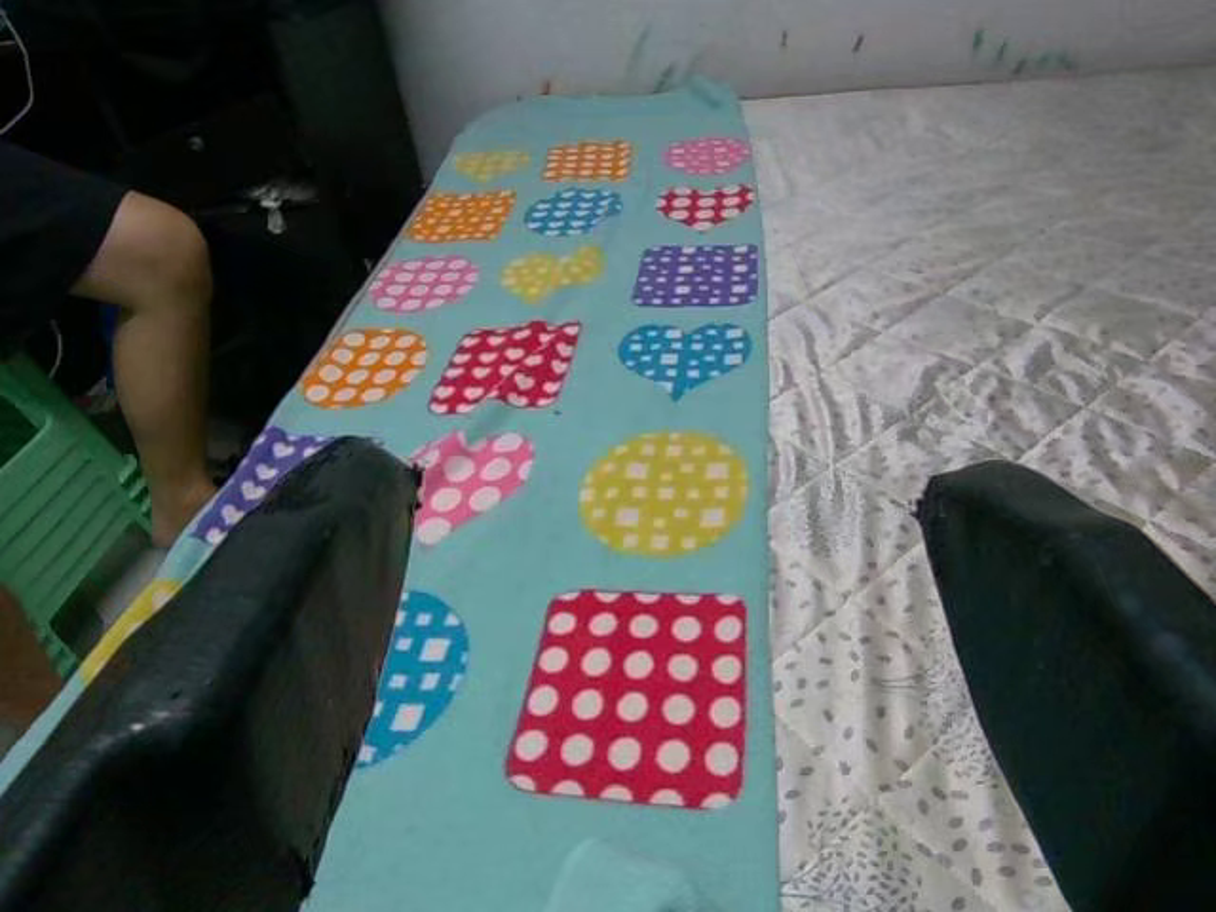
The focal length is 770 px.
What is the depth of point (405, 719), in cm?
46.8
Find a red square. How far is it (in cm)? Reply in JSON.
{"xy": [635, 703], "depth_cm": 45.9}
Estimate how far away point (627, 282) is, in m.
0.846
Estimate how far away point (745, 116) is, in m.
1.199
